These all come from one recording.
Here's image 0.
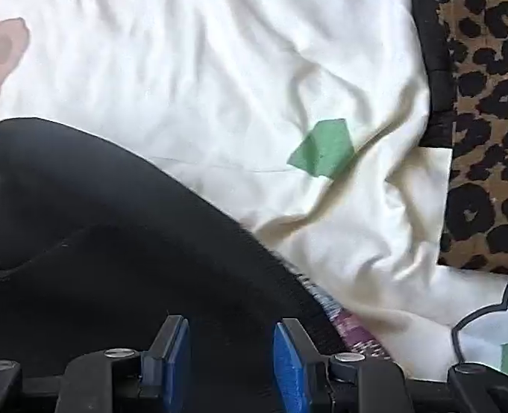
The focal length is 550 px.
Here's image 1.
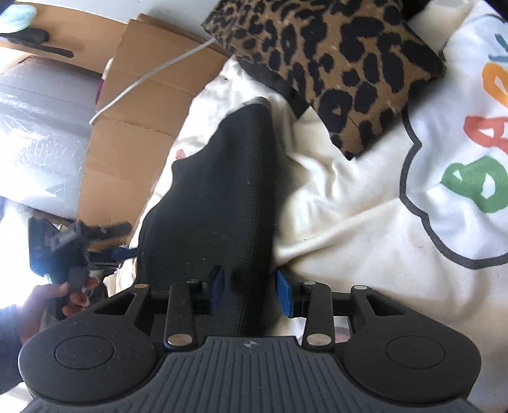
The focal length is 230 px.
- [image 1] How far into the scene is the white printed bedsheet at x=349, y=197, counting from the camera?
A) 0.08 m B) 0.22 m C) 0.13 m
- C
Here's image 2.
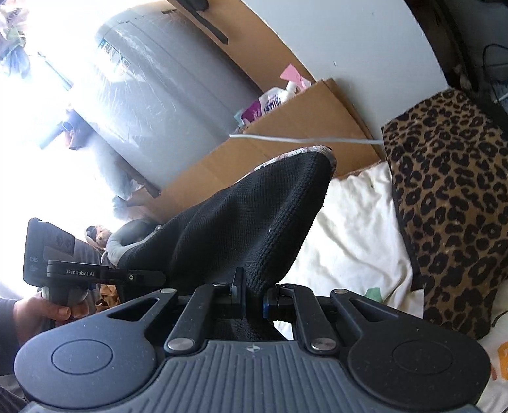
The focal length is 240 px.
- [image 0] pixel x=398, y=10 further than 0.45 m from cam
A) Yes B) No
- B
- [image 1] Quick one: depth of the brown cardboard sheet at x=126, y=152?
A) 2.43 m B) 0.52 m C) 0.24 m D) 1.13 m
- B
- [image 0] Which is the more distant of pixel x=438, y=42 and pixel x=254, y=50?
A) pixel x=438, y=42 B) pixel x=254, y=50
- B
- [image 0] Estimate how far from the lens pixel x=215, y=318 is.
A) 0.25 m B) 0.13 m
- A
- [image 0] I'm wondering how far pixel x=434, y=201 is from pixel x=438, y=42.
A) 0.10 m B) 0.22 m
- A
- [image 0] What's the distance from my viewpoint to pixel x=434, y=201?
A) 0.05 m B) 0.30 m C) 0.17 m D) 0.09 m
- B
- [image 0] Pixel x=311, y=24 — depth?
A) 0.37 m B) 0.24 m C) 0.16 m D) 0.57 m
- A
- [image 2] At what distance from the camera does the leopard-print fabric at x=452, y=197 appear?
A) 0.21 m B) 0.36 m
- A
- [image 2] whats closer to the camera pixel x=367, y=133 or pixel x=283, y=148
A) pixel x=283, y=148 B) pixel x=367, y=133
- B
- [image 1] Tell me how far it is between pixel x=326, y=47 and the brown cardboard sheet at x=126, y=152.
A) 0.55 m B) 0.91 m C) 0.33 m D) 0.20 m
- A
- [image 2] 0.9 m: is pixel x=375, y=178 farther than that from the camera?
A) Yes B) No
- B
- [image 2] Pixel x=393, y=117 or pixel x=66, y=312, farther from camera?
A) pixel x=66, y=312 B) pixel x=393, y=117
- B
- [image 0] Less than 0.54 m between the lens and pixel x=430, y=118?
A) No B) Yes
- B
